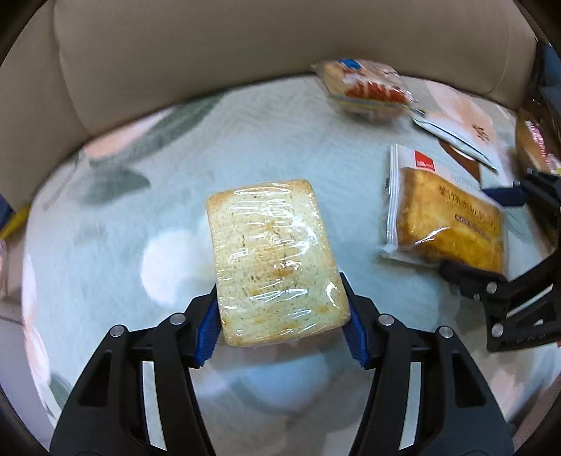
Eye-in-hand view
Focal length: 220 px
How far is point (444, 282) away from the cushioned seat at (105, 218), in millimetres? 298
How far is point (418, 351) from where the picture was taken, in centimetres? 6.1
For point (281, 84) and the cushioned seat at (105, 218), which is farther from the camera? point (281, 84)
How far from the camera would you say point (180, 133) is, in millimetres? 185
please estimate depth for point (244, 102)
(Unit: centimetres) 19.9
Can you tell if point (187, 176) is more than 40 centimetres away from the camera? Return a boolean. false
